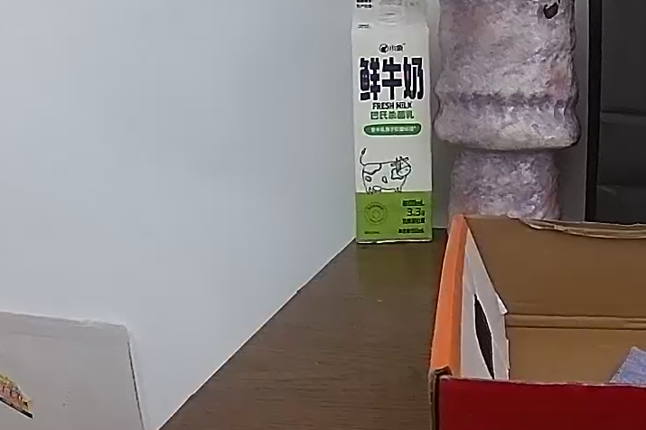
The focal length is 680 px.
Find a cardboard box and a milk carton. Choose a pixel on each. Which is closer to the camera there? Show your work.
Cardboard box: at (543, 311), depth ≈ 41.6 cm
Milk carton: at (388, 33), depth ≈ 57.9 cm
Comparison: 41.6 < 57.9
Answer: cardboard box
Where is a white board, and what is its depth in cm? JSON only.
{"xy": [46, 397], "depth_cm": 93.0}
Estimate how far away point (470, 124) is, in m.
0.56
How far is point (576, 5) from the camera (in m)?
0.61
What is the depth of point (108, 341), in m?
0.87
